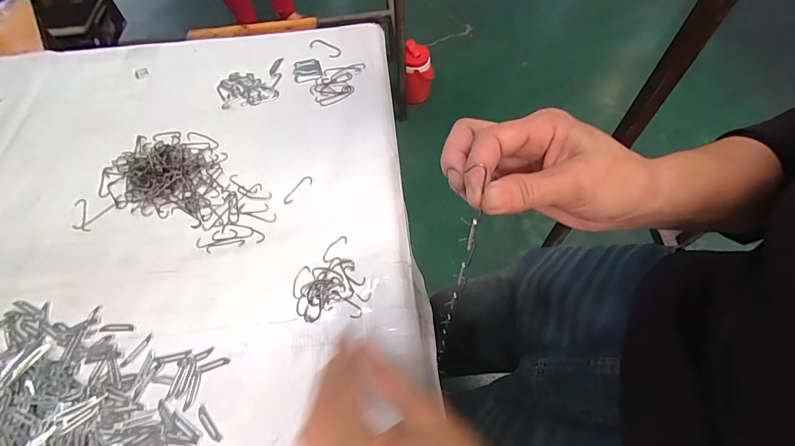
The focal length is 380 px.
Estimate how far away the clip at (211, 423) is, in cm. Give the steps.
Endpoints: (199, 407), (219, 442)
Actual span: about 3.3 cm
Apparent span = sqrt((219 - 199)^2 + (442 - 407)^2) = 40 px
Depth = focal length * actual span / apparent span = 380 * 3.3 / 40 = 31.4 cm
